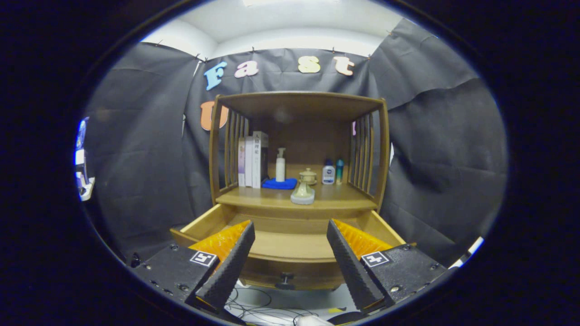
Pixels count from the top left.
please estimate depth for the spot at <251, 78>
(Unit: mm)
1085 mm
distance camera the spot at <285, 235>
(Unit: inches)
16.6 in
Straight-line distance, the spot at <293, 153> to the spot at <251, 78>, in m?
1.007 m
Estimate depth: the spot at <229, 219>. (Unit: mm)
475 mm
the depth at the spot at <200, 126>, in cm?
100.1 cm
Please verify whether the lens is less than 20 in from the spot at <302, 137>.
no
